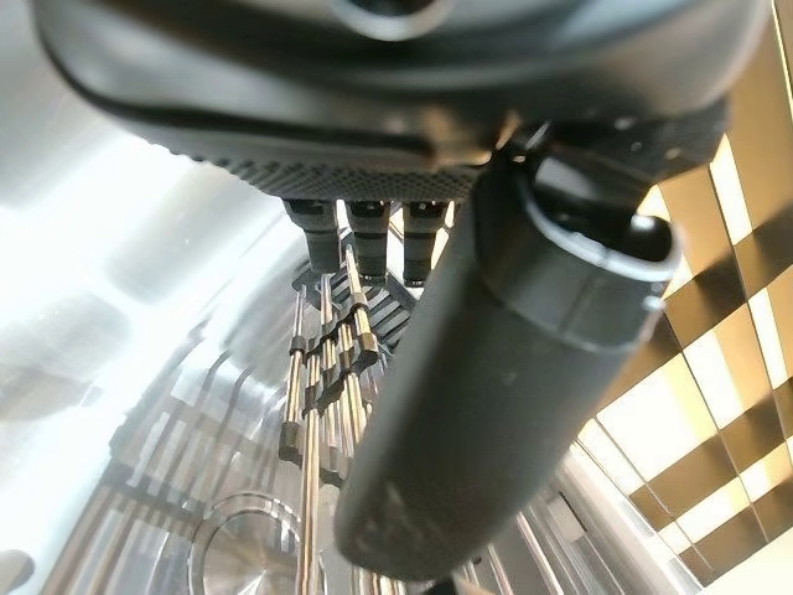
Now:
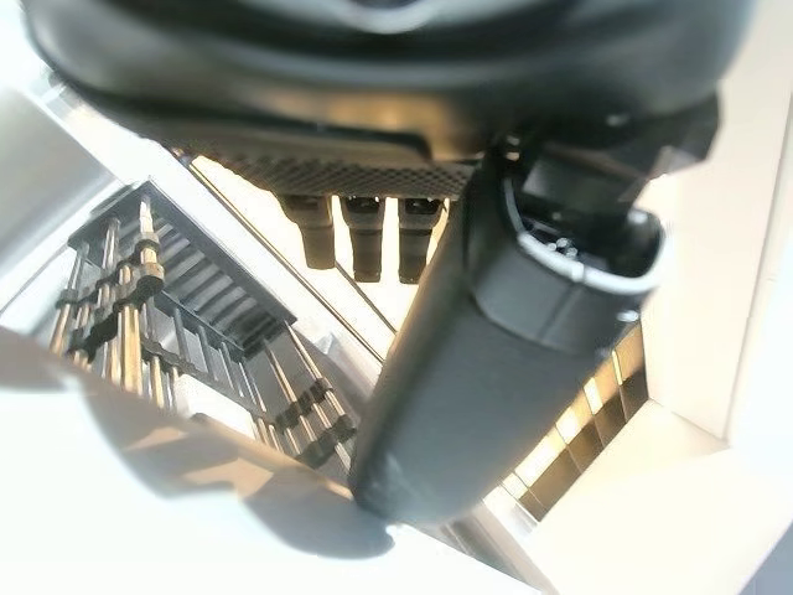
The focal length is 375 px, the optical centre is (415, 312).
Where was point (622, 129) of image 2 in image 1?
on the gripper
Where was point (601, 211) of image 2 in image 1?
on the gripper
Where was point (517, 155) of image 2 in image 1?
on the gripper
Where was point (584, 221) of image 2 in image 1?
on the gripper
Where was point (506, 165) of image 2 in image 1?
on the gripper
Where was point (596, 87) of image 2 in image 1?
on the gripper
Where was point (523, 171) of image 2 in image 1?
on the gripper
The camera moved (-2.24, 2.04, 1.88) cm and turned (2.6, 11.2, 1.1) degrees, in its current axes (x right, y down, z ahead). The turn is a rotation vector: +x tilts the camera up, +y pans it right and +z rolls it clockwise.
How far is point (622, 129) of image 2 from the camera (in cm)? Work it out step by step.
Match in image 1: it moves with the camera, so can't triangulate
Depth ≈ 5.1 cm
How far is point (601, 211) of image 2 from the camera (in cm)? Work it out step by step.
Match in image 1: it moves with the camera, so can't triangulate
Depth ≈ 5.3 cm
